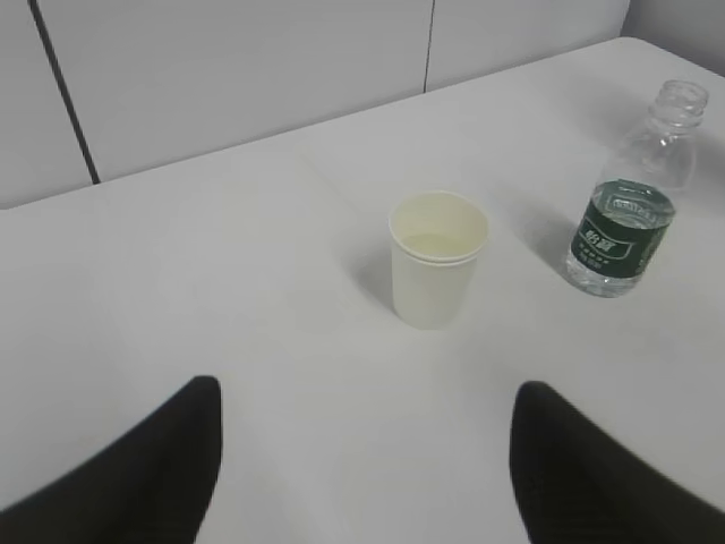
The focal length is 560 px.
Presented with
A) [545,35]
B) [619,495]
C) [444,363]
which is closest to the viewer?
[619,495]

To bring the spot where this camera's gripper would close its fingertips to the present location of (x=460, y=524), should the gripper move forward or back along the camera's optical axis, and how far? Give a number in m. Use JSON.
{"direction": "forward", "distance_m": 0.204}

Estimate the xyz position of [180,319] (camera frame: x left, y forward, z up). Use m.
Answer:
(0.141, 0.433, -0.053)

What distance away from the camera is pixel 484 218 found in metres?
0.40

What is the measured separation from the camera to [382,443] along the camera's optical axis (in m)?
0.36

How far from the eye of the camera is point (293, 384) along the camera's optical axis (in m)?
0.39

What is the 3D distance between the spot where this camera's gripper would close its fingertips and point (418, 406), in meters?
0.27

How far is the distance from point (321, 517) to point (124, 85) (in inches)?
15.91

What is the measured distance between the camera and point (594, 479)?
0.276 feet

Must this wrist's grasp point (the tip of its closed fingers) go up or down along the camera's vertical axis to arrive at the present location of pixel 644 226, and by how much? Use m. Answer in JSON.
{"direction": "up", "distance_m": 0.050}

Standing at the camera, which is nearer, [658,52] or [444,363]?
[444,363]

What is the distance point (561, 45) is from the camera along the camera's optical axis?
2.656ft

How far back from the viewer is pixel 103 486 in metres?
0.08

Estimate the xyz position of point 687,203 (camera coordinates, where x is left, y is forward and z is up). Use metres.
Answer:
(-0.323, 0.560, 0.047)

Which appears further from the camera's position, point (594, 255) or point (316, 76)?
point (316, 76)

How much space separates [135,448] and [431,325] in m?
0.35

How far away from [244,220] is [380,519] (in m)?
0.29

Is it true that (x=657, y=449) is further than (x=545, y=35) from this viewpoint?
No

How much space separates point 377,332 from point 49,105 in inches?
13.55

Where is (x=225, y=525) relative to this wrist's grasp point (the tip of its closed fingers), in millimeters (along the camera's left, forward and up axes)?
(80, 200, -124)

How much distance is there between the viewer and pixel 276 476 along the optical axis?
13.47 inches

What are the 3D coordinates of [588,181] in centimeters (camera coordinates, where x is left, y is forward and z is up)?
(-23.5, 58.3, 7.2)

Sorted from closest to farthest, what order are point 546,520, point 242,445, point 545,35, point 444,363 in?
point 546,520 → point 242,445 → point 444,363 → point 545,35

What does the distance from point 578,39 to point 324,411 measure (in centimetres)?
69.7

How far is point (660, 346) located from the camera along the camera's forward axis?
0.43 m

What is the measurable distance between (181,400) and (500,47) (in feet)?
2.42

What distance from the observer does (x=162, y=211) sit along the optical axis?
1.730 feet
